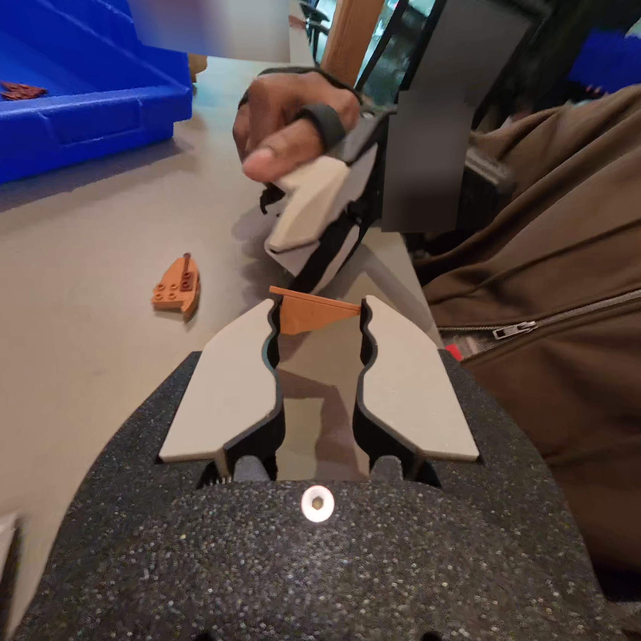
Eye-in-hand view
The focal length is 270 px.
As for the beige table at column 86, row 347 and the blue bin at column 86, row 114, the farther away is the blue bin.
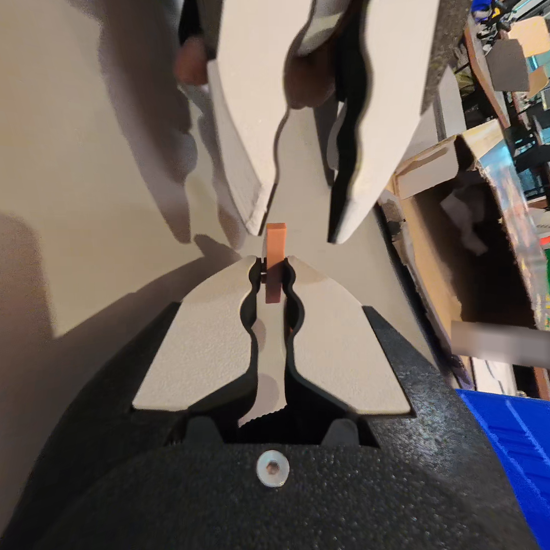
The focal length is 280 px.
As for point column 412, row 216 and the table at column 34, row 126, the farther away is point column 412, row 216.
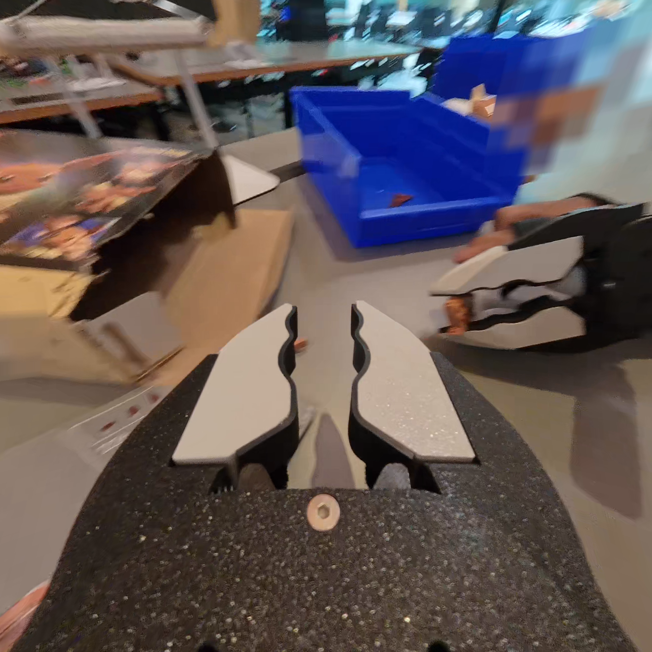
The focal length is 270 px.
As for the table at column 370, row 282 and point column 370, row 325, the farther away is the table at column 370, row 282.
